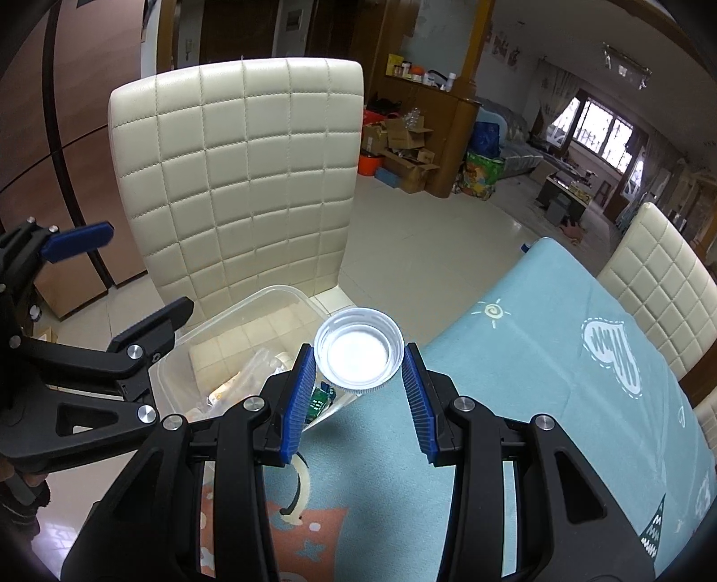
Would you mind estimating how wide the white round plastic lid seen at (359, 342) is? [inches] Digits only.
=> 1.6
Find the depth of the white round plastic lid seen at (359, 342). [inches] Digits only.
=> 5.2
